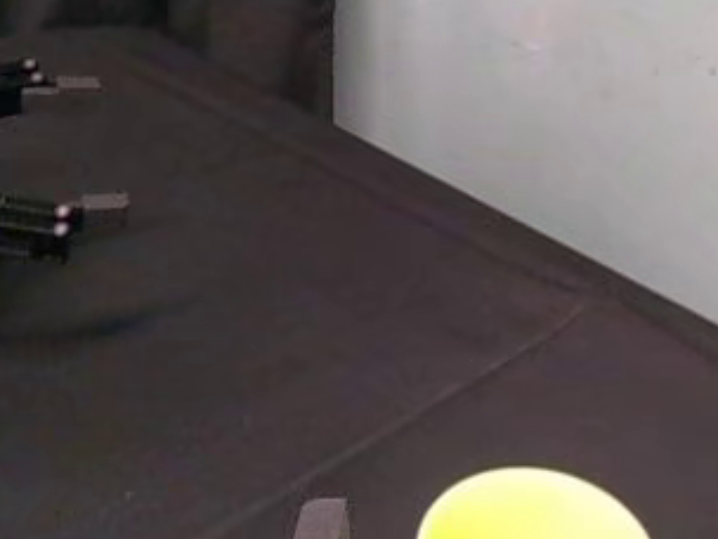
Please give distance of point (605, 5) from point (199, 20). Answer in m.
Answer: Roughly 0.400 metres in a straight line.
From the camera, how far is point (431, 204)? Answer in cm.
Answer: Roughly 61.2 centimetres from the viewpoint.
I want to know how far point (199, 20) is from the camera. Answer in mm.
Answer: Around 941 millimetres.
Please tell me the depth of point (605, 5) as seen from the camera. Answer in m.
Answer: 0.808 metres or so.
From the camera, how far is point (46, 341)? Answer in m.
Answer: Approximately 0.474 metres.
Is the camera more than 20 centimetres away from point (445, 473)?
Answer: yep
